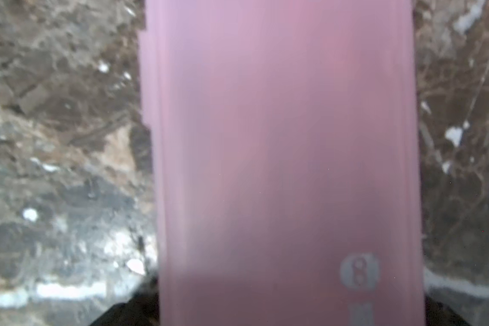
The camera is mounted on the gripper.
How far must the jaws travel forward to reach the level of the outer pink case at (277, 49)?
~1.4in
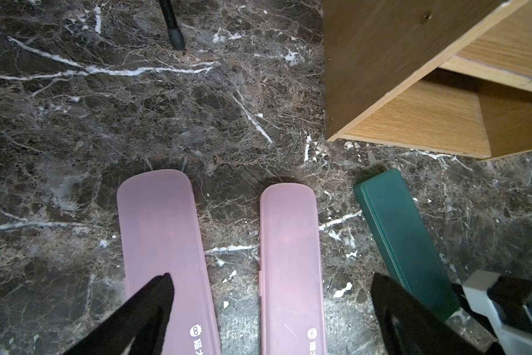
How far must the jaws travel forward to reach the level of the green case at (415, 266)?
~4.6in
